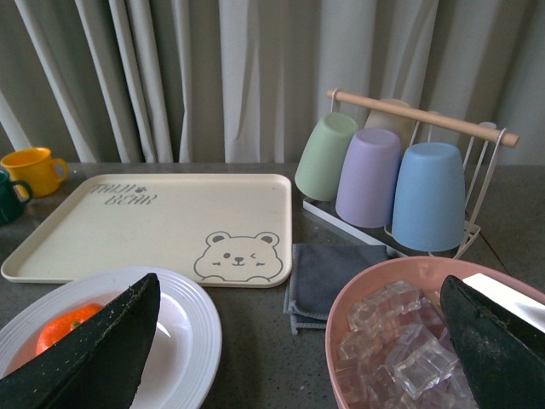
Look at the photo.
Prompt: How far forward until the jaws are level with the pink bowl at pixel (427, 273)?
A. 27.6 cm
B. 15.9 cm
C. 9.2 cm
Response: B

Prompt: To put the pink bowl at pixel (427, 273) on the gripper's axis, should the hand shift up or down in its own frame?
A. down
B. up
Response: A

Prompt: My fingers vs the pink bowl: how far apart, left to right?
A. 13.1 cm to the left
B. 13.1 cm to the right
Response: B

